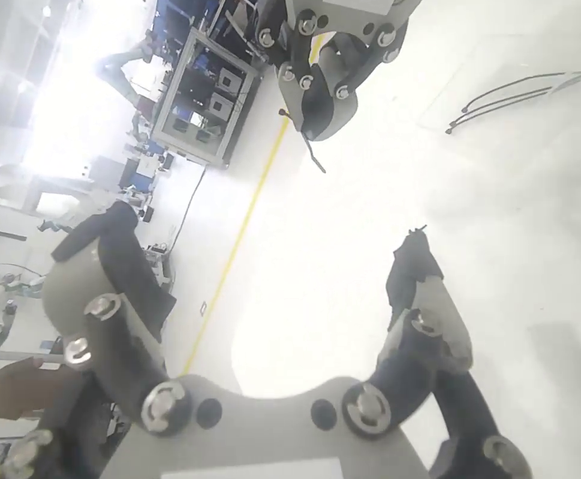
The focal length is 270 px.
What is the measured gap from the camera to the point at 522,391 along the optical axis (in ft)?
0.685

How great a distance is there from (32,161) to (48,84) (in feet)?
5.268

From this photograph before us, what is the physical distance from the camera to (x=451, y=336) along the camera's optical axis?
0.292ft

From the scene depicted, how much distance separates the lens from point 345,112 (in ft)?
0.567

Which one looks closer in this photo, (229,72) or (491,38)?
(491,38)

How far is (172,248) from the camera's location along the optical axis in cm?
433.8

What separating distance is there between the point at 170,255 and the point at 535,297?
4692mm

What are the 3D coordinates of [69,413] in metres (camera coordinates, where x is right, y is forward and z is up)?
(-0.056, 0.065, -0.043)

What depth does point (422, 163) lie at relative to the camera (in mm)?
320

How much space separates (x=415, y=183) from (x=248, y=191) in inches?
91.18

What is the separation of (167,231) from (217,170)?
6.590ft

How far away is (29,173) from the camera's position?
4.900 metres

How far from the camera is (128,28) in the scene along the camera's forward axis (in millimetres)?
4637

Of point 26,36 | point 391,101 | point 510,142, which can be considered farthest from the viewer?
point 26,36

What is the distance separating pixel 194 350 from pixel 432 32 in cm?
273.7

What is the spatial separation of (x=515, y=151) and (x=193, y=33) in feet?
11.233

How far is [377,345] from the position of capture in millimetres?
305

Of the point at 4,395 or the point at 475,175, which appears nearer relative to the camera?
the point at 475,175

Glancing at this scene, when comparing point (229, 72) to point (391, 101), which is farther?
point (229, 72)

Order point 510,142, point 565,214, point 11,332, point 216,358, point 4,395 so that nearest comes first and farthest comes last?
point 565,214 < point 510,142 < point 216,358 < point 4,395 < point 11,332

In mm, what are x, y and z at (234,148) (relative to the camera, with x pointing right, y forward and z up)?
(-721, 3258, 1158)

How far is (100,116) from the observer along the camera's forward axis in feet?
17.026

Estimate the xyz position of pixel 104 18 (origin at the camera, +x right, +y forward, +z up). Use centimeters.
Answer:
(-354.5, 454.8, 420.5)
